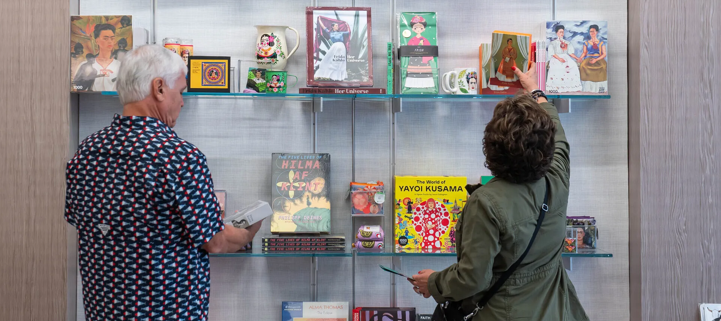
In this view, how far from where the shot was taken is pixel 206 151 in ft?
9.11

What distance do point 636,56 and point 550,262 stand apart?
4.17ft

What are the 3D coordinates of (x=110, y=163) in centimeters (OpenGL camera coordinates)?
(-70, -1, -168)

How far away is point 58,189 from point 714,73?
2.80 metres

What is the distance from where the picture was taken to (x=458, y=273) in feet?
5.91

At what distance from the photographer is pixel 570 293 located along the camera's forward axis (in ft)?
6.61

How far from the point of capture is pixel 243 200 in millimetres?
2793

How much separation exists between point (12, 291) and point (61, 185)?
480 mm

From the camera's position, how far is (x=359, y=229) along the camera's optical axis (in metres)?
2.65

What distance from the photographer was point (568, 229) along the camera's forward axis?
2711 millimetres

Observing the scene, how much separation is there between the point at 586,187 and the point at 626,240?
289mm

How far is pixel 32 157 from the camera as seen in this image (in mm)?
2442

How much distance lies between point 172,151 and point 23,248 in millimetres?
1219

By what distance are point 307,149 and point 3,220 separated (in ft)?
4.33

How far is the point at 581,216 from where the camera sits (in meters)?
2.80

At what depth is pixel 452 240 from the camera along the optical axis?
2704 mm

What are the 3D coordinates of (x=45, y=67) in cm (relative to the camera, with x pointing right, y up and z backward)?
(-131, 39, -245)

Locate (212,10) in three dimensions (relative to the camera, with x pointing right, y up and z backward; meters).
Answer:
(-0.69, 0.69, -2.78)
